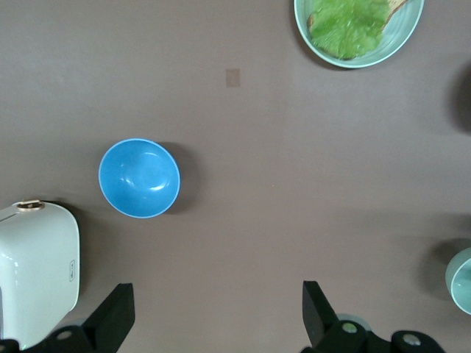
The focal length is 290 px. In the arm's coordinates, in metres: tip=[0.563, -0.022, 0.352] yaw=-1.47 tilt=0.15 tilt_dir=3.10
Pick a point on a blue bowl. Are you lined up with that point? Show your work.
Blue bowl: at (137, 172)
Going straight down, the gripper lands at: (236, 167)
Offset right in the picture ≈ -0.176 m
Offset up in the picture ≈ -0.005 m
Picture right, in the arm's axes = (cos(yaw), sin(yaw)) = (cos(-1.47), sin(-1.47)) = (0.101, -0.995)
Picture up, in the arm's axes = (-sin(yaw), cos(yaw)) = (0.995, 0.101)
Move = offset right · picture right + offset up · picture up = -0.176 · (0.101, -0.995) + (-0.005) · (0.995, 0.101) = (-0.023, 0.175) m
Goal = tip + move = (0.563, -0.022) + (-0.023, 0.175) = (0.540, 0.153) m
Length of the move = √((-0.023)² + 0.175²) = 0.177 m
Lined up (within 0.02 m)? 0.177 ≥ 0.02, so no
